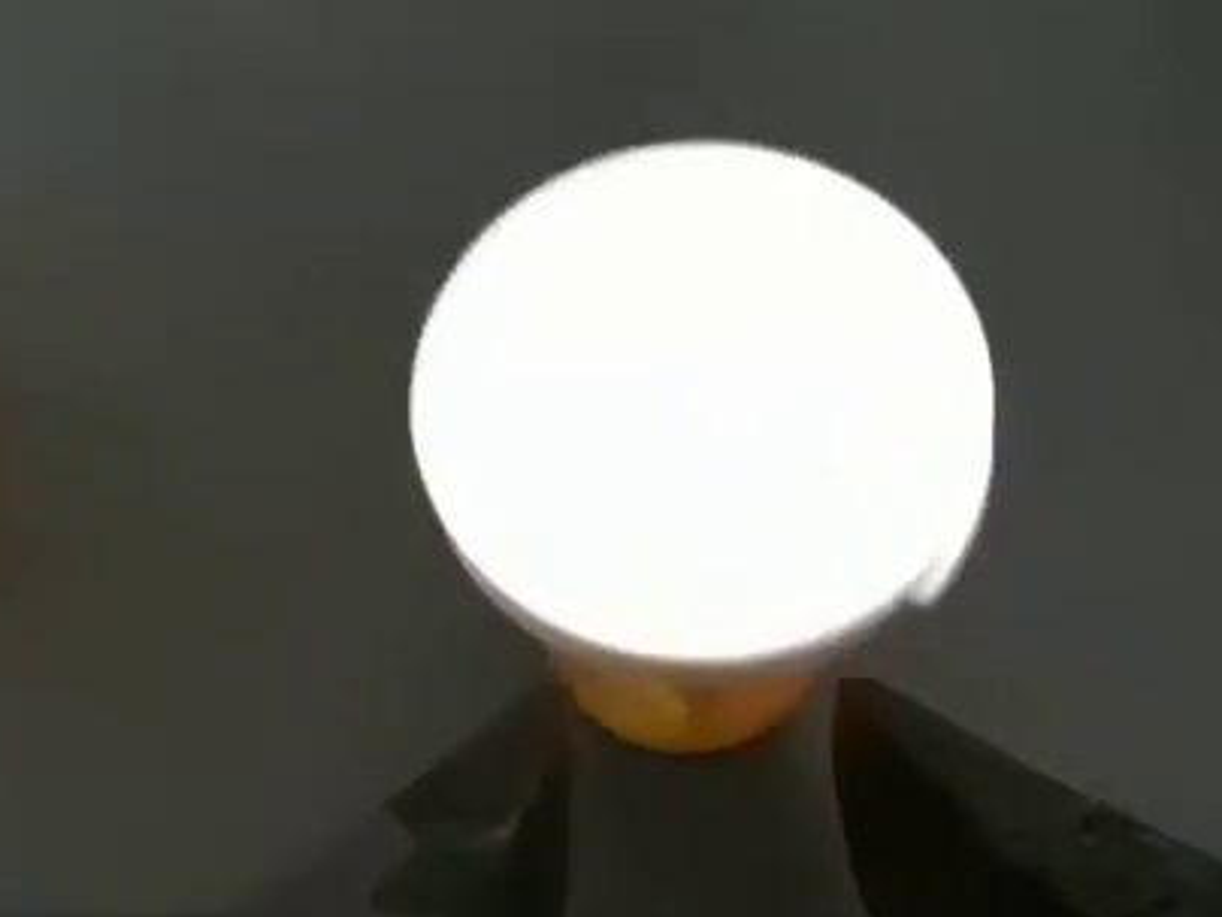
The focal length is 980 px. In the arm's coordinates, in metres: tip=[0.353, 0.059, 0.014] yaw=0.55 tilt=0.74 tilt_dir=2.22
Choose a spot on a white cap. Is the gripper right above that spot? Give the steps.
White cap: at (700, 410)
Where the gripper would land: (701, 714)
Offset right in the image ≈ 0.001 m
Offset up in the image ≈ 0.015 m
Image right, in the arm's axes = (cos(yaw), sin(yaw)) = (cos(0.55), sin(0.55)) = (0.853, 0.523)
Image up, in the arm's axes = (-sin(yaw), cos(yaw)) = (-0.523, 0.853)
Move = offset right × image right + offset up × image up = 0.001 × (0.853, 0.523) + 0.015 × (-0.523, 0.853) = (-0.007, 0.013) m
New position = tip + move = (0.353, 0.059) + (-0.007, 0.013) = (0.346, 0.072) m
Length of the move = √((-0.007)² + 0.013²) = 0.015 m
Lined up (within 0.02 m)? 0.015 < 0.02, so yes
